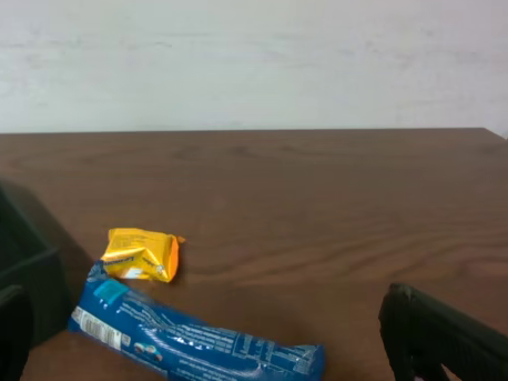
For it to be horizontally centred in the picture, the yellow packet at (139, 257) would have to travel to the right.
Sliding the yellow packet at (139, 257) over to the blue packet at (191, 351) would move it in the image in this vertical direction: down.
